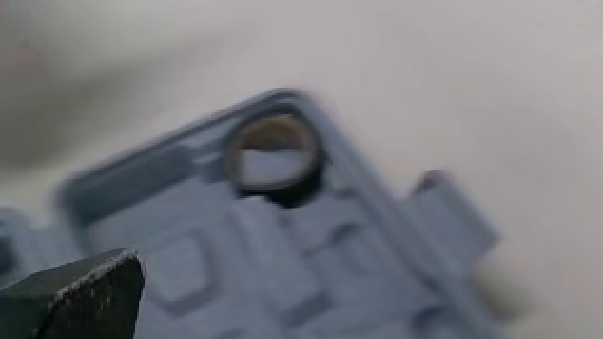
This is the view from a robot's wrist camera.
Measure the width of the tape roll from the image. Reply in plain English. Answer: The tape roll: about 4.2 cm.
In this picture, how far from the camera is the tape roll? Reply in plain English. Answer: Estimated at 32.1 cm.
